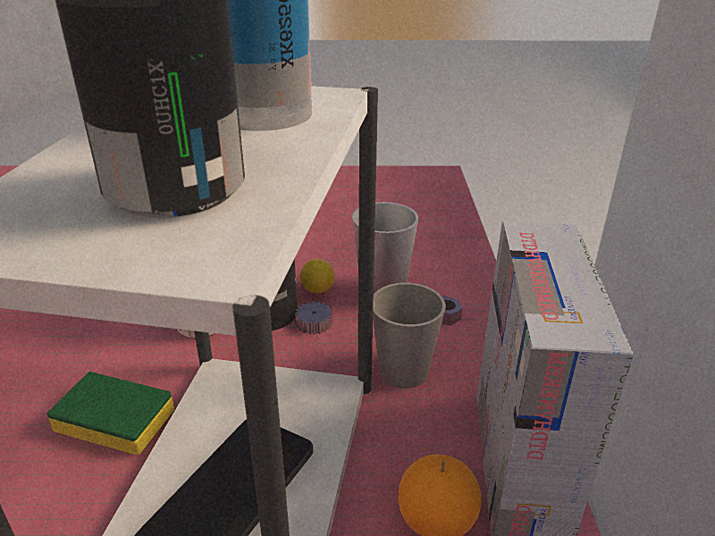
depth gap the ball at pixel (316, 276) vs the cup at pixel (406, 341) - 0.158 metres
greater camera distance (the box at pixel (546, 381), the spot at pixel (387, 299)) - The spot at pixel (387, 299)
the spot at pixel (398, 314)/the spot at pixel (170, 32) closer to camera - The spot at pixel (170, 32)
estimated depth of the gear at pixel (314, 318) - 0.709 metres
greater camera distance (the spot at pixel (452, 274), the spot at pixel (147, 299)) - The spot at pixel (452, 274)
